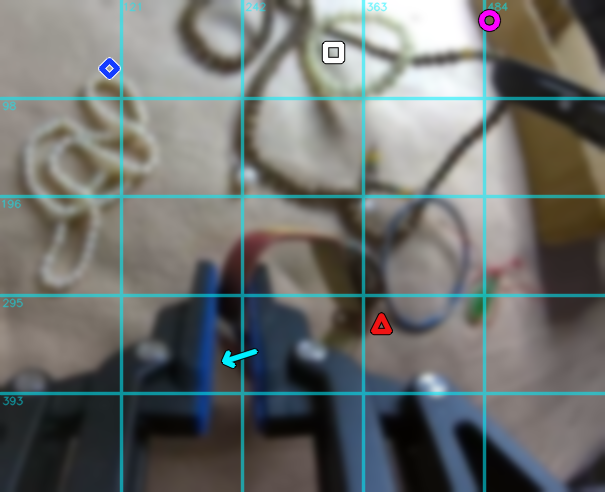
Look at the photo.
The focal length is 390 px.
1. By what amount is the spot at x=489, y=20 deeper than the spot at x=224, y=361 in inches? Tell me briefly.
Looks like 5.3in.
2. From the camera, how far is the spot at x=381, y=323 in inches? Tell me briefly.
7.6in or so.
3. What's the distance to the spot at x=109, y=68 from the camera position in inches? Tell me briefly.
Somewhere near 5.7in.
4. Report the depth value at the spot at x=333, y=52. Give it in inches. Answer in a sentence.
The depth is 8.2in.
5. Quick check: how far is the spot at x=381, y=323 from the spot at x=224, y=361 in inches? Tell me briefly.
About 3.2in.
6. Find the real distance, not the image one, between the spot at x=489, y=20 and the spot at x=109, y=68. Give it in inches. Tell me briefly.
About 12.8in, straight-line.
